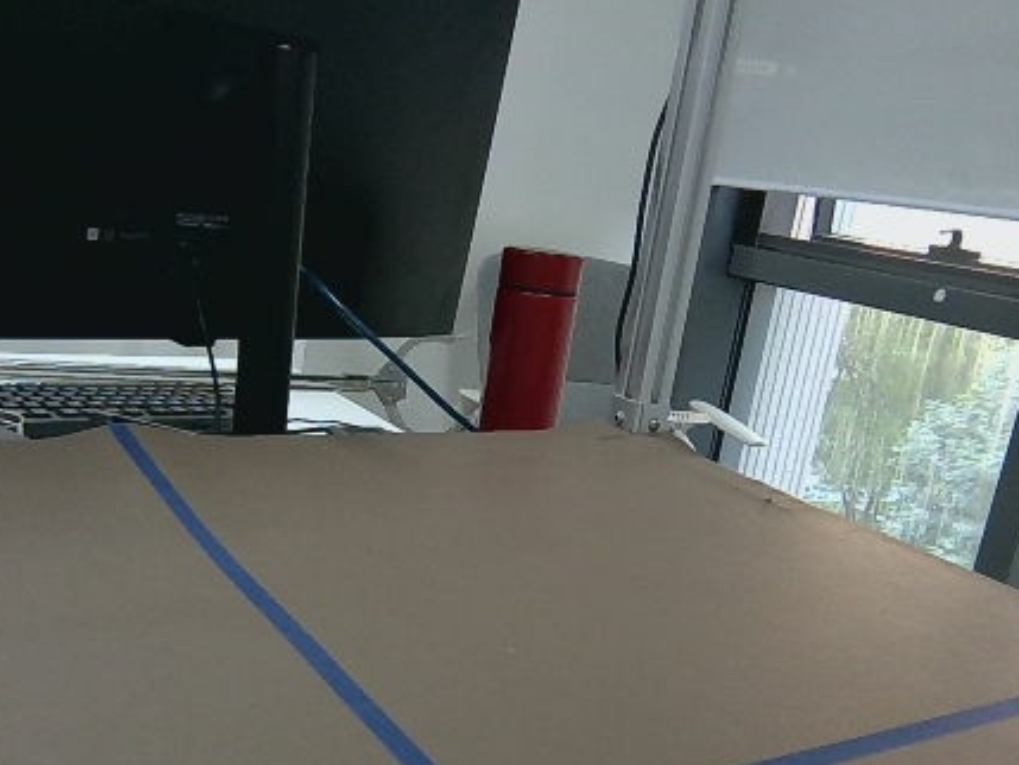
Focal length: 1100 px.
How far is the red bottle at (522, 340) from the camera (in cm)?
84.2
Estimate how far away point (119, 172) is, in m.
0.711
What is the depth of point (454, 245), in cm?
92.9
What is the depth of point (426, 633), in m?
0.433
